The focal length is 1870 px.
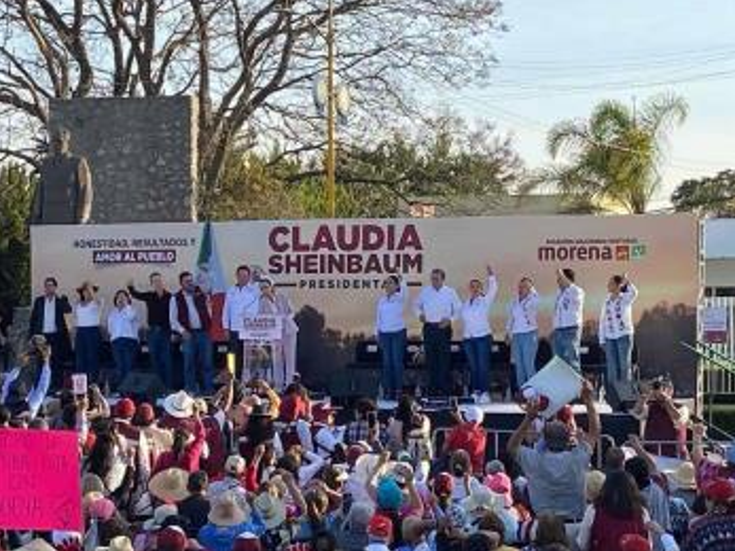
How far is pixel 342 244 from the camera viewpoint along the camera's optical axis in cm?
2746

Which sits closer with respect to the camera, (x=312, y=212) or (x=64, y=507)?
(x=64, y=507)

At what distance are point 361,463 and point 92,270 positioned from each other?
14945 millimetres

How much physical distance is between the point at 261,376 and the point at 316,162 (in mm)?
18795

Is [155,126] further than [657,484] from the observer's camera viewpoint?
Yes

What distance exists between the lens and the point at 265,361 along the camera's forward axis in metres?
25.8

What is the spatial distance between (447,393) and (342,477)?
38.2ft

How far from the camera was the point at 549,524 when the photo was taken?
390 inches

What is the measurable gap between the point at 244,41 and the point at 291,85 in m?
1.54

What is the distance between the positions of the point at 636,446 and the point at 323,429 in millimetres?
4588

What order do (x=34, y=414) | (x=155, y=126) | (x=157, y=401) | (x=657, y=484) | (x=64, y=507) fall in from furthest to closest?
(x=155, y=126), (x=157, y=401), (x=34, y=414), (x=657, y=484), (x=64, y=507)

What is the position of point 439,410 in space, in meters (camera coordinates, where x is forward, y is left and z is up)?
(22.43, -0.86, -1.61)

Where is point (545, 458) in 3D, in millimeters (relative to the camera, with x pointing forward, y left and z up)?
(12976, -1230, -1269)

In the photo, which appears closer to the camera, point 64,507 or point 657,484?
point 64,507

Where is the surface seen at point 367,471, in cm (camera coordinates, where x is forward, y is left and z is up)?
(1407, 0, -148)

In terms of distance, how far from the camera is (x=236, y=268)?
2803 cm

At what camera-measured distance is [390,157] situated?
4292 cm

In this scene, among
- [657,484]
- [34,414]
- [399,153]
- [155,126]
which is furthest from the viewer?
[399,153]

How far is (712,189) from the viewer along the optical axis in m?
66.1

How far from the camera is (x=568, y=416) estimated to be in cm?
1547

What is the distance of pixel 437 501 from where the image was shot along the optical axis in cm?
1323

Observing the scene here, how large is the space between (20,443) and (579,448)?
4845mm

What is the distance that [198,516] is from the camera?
12507mm
